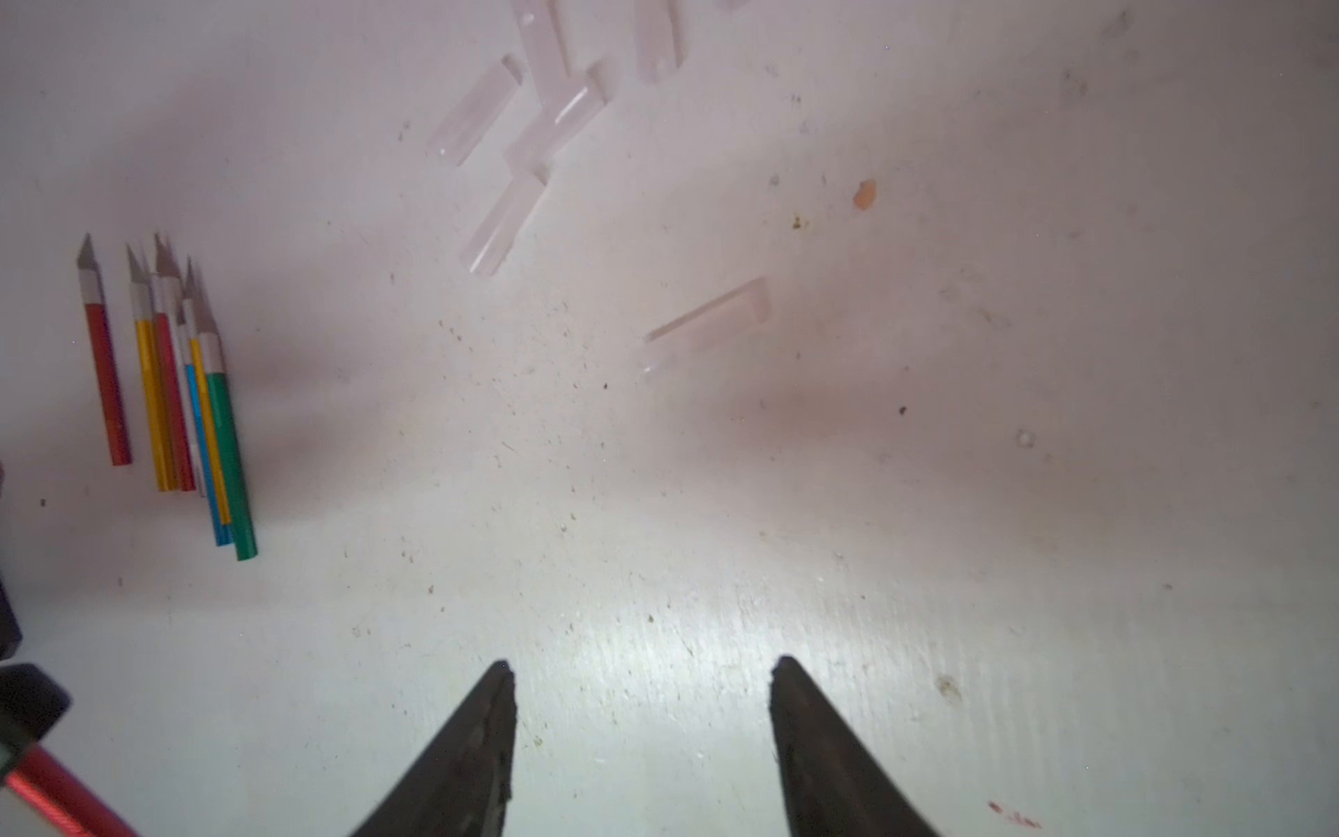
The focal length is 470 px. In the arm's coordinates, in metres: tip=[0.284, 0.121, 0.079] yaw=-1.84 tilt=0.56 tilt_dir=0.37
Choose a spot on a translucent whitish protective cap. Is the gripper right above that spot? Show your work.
Translucent whitish protective cap: pixel (476, 111)
Where the gripper would land: (722, 572)
Gap right in the image ≈ -0.098 m
Gap up in the image ≈ 0.162 m
Image right, in the arm's axes = (cos(yaw), sin(yaw)) = (cos(-1.84), sin(-1.84)) = (-0.266, -0.964)
Image up, in the arm's axes = (-sin(yaw), cos(yaw)) = (0.964, -0.266)
Move = gap right * image right + gap up * image up = -0.098 * (-0.266, -0.964) + 0.162 * (0.964, -0.266) = (0.182, 0.051) m
Target = tip + move = (0.284, 0.121) + (0.182, 0.051) = (0.466, 0.172) m
Length of the move = sqrt(0.182^2 + 0.051^2) = 0.189 m
Lined up (within 0.02 m)? 0.189 >= 0.02, so no
